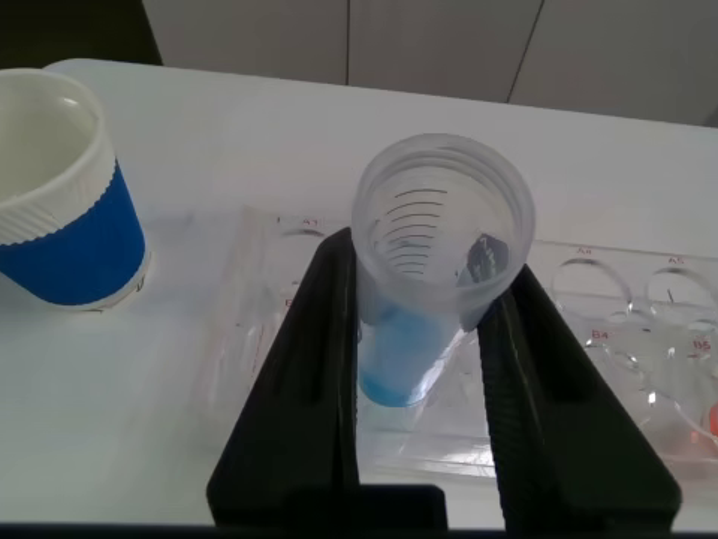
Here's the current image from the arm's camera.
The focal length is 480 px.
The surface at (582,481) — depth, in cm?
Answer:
About 6.5 cm.
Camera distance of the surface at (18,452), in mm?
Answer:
The camera is 207 mm from the surface at (18,452).
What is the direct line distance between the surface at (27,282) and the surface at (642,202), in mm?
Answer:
They're about 335 mm apart.
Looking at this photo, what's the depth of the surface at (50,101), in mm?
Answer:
196 mm or so.
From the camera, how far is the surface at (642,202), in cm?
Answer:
Approximately 29.5 cm.
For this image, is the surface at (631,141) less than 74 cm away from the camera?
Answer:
Yes.
